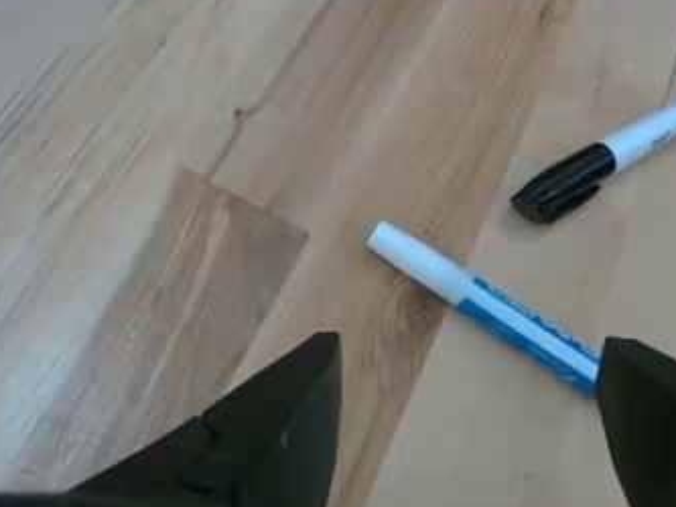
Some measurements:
**Question:** How far away does the spot at (x=372, y=461) sit from the point where this was shot?
**Answer:** 167 mm

**Question:** How far away does the spot at (x=668, y=104) sit from the point where this was shot?
**Answer:** 228 mm

**Question:** How far away does the spot at (x=411, y=335) sit from the point where this was shot?
**Answer:** 180 mm

**Question:** How far away does the spot at (x=112, y=443) sit from the point where this was shot?
**Answer:** 159 mm

